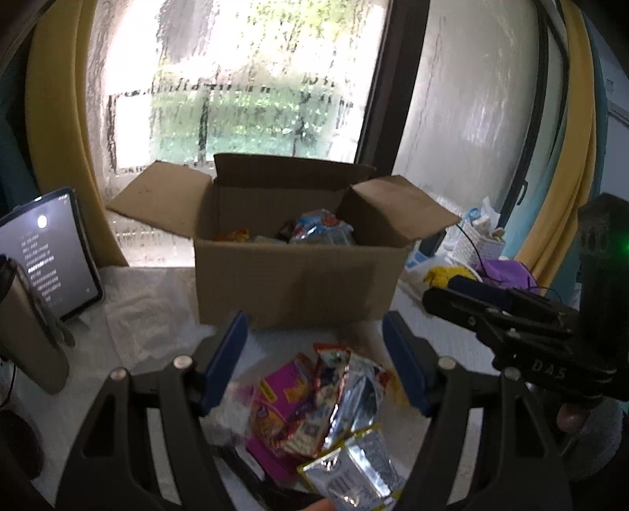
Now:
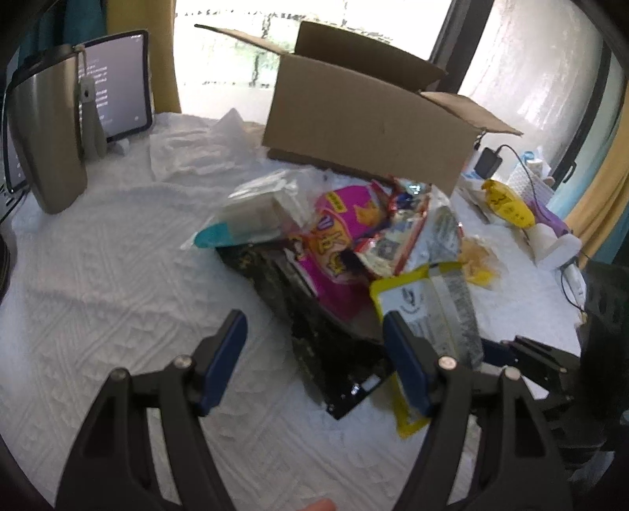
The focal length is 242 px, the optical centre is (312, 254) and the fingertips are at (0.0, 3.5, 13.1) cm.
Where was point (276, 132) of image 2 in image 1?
[209, 313]
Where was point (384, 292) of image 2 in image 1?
[309, 466]
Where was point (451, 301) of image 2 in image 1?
[365, 458]
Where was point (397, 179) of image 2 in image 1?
[320, 351]
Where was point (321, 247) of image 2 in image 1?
[263, 432]
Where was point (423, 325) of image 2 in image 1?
[341, 480]
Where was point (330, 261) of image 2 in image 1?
[270, 442]
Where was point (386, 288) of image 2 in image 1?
[310, 463]
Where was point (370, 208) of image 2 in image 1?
[299, 385]
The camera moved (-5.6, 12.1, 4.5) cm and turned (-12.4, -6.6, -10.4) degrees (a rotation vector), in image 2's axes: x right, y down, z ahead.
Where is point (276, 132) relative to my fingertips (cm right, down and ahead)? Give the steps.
In image 1: (209, 313)
Lens distortion: too large to triangulate
Depth ≈ 23.0 cm
Right of the camera ≈ -3.8 cm
Down from the camera ≈ -12.9 cm
Offset = (right, down, depth) − fingertips = (-3.8, -12.9, 23.0) − (0.0, 3.5, 13.1) = (-3.8, -16.4, 9.9) cm
Between the fingers? no
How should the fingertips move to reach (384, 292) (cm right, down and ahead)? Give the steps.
In image 1: (309, 466)
Lens distortion: too large to triangulate
Depth ≈ 13.1 cm
Right of the camera ≈ 4.1 cm
Down from the camera ≈ 2.1 cm
Offset = (right, down, depth) − fingertips = (4.1, 2.1, 13.1) − (0.0, 3.5, 13.1) = (4.1, -1.4, 0.0) cm
Between the fingers? maybe
